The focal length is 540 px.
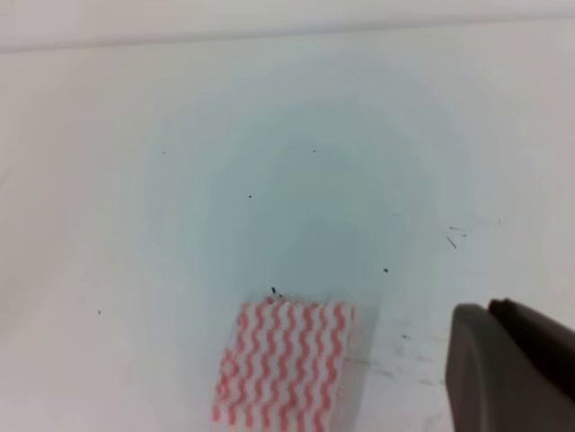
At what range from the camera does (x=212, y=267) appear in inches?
20.99

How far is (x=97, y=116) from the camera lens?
29.13 inches

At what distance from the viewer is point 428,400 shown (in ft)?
1.314

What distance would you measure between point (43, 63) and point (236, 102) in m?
0.383

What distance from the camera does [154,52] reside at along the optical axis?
0.784 metres

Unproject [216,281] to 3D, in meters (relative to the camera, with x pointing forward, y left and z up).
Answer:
(0.521, 0.059, -0.047)

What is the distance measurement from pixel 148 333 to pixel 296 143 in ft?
0.830

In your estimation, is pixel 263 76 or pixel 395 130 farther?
pixel 263 76

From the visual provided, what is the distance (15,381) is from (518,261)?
0.465 m

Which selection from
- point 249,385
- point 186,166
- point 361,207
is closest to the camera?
point 249,385

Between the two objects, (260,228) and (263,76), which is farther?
(263,76)

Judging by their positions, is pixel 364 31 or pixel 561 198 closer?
pixel 561 198

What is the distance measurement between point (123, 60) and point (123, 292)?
40.0 centimetres

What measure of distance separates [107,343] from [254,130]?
282mm

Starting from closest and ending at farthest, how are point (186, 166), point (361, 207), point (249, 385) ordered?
point (249, 385), point (361, 207), point (186, 166)

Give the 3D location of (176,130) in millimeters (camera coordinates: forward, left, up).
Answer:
(673, 125, 124)

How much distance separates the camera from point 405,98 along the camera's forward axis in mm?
587

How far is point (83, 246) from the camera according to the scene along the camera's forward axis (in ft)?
1.989

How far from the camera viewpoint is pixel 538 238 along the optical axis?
44.9 cm

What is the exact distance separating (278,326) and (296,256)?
0.262ft

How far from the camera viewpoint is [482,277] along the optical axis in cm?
44.3

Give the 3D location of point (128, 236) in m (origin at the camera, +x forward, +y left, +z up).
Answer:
(0.594, 0.163, -0.005)

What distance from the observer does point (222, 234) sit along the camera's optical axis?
554 mm
